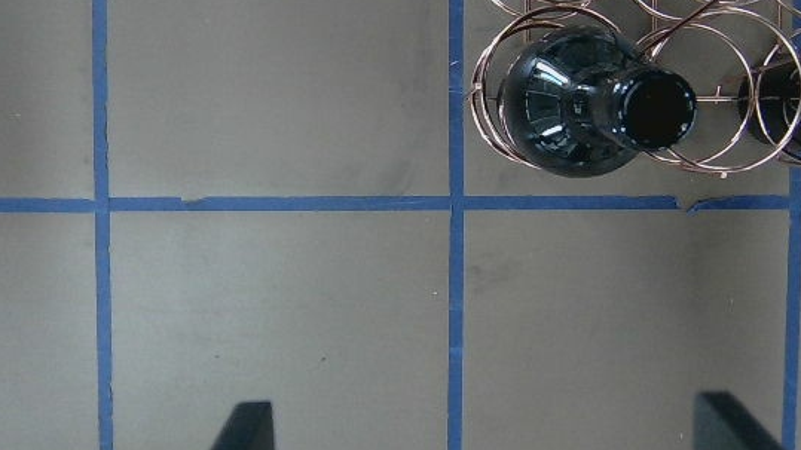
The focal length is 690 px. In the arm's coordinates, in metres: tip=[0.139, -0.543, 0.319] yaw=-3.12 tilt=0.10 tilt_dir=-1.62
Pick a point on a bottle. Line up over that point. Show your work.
Bottle: at (584, 104)
Where the gripper would land: (444, 246)
Error right in the image ≈ 0.053 m
Error up in the image ≈ 0.081 m
Image right, in the arm's axes = (cos(yaw), sin(yaw)) = (cos(-3.12), sin(-3.12)) = (-1.000, -0.022)
Image up, in the arm's axes = (-sin(yaw), cos(yaw)) = (0.022, -1.000)
Move = error right × image right + error up × image up = 0.053 × (-1.000, -0.022) + 0.081 × (0.022, -1.000) = (-0.051, -0.082) m
New position = tip + move = (0.139, -0.543) + (-0.051, -0.082) = (0.088, -0.625) m
Length of the move = √((-0.051)² + (-0.082)²) = 0.097 m
Lined up before moving (within 0.02 m)? 0.097 ≥ 0.02, so no
